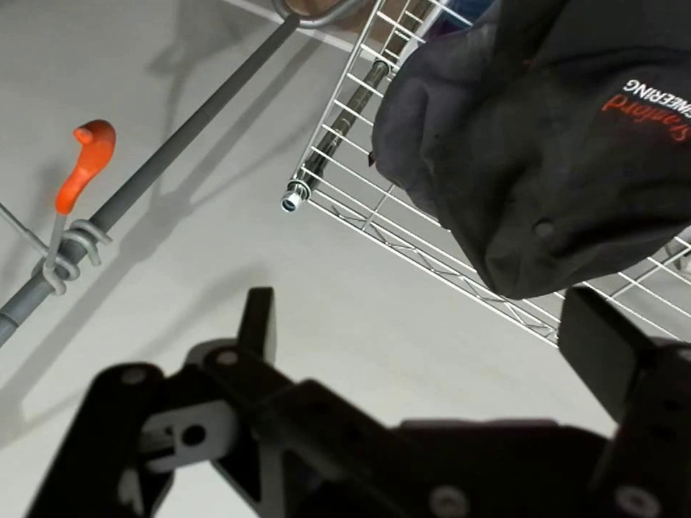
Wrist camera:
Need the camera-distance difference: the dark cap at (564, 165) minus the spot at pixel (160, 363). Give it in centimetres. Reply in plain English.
That's about -40.7 cm.
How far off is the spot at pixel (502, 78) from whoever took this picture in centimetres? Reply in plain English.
Estimated at 35.9 cm.
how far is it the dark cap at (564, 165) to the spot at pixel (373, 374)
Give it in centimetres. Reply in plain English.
It's about 54.7 cm.
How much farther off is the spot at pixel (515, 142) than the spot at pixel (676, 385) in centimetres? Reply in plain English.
The gap is 25.1 cm.
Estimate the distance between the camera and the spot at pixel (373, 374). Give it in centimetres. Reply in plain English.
Depth: 82.6 cm.
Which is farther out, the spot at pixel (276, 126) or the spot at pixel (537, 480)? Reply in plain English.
That's the spot at pixel (276, 126).
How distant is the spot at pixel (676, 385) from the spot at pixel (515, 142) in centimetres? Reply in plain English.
Close to 27.5 cm.
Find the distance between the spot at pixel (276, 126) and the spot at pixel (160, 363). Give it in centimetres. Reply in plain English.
About 60.5 cm.
